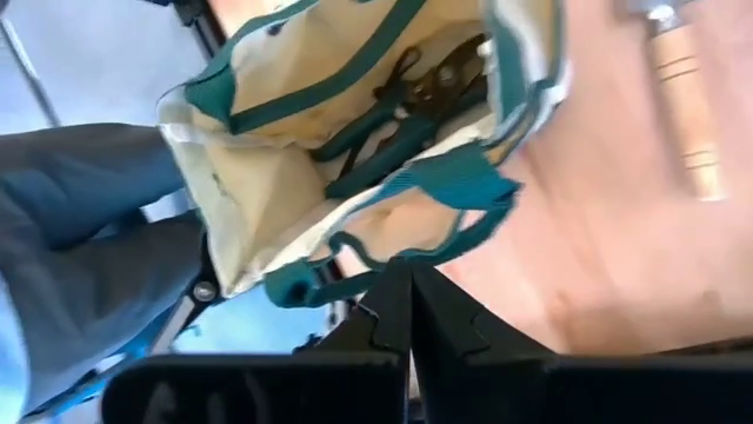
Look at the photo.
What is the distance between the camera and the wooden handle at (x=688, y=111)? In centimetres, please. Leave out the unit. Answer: 20.5
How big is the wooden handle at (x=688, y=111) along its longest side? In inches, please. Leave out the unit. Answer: 3.7
